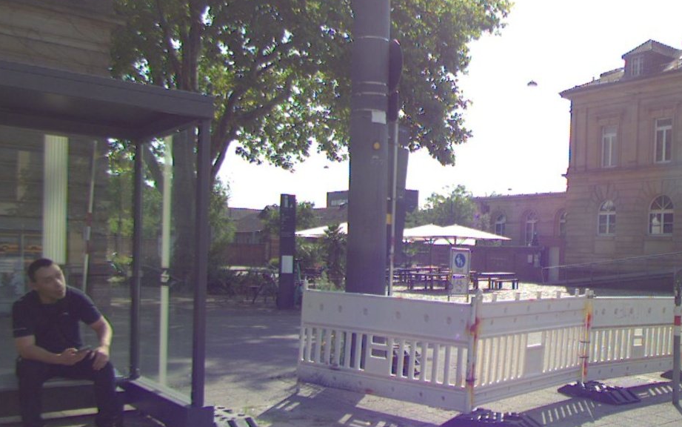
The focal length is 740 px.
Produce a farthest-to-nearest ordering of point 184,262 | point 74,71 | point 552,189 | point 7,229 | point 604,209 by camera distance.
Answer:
point 552,189, point 604,209, point 184,262, point 7,229, point 74,71

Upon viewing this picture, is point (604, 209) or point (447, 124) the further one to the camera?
point (604, 209)

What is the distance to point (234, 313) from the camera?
1609cm

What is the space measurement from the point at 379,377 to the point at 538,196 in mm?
42408

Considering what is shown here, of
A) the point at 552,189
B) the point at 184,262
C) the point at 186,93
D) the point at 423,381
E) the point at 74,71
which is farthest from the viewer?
the point at 552,189

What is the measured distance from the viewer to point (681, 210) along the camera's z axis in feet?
109

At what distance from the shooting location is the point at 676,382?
327 inches

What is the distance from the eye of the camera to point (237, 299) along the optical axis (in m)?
21.2

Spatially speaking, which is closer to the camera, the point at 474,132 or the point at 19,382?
the point at 19,382

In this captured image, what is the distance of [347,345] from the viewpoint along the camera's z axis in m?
7.23

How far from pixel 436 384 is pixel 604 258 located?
31.7 m

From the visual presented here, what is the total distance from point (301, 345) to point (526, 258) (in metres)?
36.8

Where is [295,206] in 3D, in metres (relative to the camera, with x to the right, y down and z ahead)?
(-1.05, -0.16, 18.63)

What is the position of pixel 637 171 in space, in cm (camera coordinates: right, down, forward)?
(1498, -210, 3556)

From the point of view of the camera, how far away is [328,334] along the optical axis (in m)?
7.36

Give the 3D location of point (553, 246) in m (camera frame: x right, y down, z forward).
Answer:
(12.23, 1.80, 41.08)

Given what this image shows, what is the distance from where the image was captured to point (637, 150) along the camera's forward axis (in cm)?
3573

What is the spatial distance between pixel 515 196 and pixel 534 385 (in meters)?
44.4

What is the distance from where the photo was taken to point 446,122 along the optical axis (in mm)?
23316

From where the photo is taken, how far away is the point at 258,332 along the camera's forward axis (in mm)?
12301

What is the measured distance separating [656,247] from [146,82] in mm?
33692

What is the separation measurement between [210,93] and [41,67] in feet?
3.49

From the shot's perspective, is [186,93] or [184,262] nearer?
[186,93]
